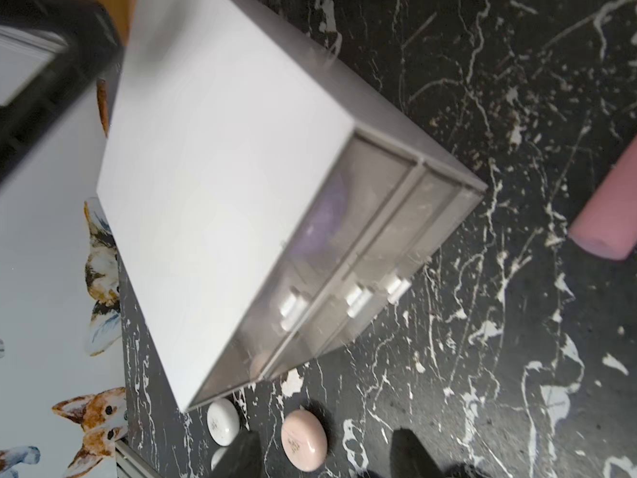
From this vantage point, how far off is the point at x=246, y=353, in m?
Approx. 0.155 m

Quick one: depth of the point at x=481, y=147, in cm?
Approx. 20.4 cm

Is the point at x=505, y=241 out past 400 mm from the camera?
No

